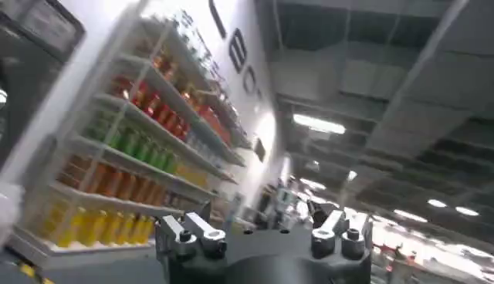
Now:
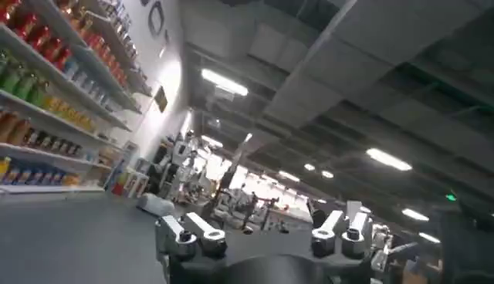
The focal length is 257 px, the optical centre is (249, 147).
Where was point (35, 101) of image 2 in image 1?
[168, 169]
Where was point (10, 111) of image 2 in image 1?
[152, 179]
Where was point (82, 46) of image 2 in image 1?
[197, 119]
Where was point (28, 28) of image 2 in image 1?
[163, 116]
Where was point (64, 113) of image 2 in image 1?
[187, 175]
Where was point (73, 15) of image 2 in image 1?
[190, 97]
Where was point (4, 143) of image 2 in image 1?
[149, 205]
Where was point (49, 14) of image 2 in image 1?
[175, 101]
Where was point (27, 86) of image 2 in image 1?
[163, 159]
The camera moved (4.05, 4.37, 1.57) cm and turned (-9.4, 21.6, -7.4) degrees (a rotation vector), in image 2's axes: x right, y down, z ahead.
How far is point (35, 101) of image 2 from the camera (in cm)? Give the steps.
In image 1: (168, 169)
Lens distortion: small
With the camera's turn undone = (168, 169) rotated by (9.4, -21.6, 7.4) degrees = (40, 106)
Disparity in x = 40 - 35 = 5 px, too small to triangulate
Depth by eye ~ 197.7 cm
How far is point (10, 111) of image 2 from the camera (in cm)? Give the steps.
In image 1: (152, 179)
Lens distortion: small
With the camera's turn undone = (152, 179) rotated by (9.4, -21.6, 7.4) degrees = (15, 116)
Disparity in x = 15 - 10 = 5 px, too small to triangulate
Depth by eye ~ 188.4 cm
